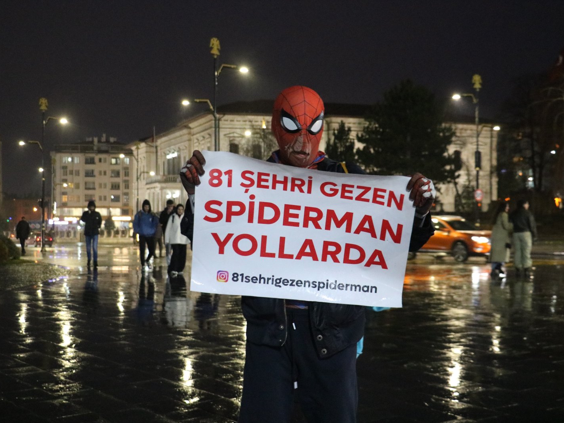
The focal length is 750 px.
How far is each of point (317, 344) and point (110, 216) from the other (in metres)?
74.4

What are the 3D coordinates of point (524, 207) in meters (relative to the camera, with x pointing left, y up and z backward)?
(-5.85, 0.09, -18.11)

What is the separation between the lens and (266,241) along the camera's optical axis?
3.33 metres

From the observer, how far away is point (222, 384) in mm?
6271

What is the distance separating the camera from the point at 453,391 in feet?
20.2

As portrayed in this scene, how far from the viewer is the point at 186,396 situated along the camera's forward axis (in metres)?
5.84

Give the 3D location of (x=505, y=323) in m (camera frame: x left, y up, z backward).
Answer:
(-3.02, -1.51, -10.12)

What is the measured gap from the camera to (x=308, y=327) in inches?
122

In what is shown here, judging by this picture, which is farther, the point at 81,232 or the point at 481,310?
the point at 81,232

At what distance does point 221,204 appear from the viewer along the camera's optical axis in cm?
328

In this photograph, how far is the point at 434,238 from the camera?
25.6 meters

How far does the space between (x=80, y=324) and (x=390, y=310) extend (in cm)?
459

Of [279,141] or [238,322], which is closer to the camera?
[279,141]

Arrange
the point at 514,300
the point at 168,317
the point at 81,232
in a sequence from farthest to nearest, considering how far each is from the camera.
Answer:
1. the point at 81,232
2. the point at 514,300
3. the point at 168,317

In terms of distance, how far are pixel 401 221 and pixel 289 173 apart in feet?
1.80

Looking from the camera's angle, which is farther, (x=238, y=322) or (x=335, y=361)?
(x=238, y=322)

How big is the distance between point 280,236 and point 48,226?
69713mm

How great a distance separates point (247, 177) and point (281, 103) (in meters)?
0.36

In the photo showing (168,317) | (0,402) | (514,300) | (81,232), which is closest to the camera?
(0,402)

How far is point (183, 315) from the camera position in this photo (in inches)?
427

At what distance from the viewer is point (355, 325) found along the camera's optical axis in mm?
3172

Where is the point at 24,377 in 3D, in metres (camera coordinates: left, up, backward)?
(2.23, -1.45, -6.46)

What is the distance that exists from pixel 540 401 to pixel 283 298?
3509mm
